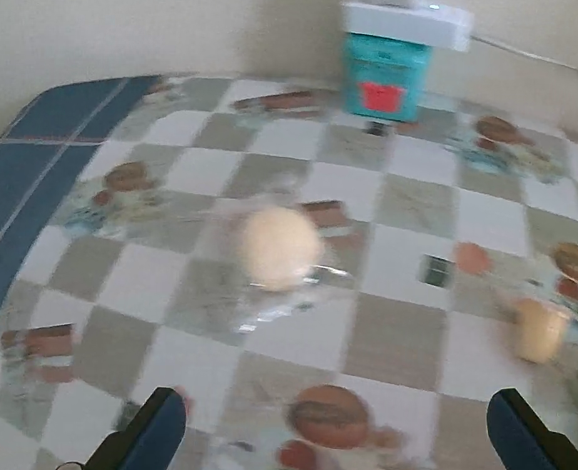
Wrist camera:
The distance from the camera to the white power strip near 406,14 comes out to 0.290m.
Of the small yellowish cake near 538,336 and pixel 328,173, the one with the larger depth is pixel 328,173.
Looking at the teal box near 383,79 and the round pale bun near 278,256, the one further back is the teal box.
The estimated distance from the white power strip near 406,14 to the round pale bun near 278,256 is 0.241m.
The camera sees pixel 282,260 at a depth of 0.245m.
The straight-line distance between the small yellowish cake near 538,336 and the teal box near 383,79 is 0.261m.
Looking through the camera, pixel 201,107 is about 0.424m away.
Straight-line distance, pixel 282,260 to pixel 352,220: 0.084m.
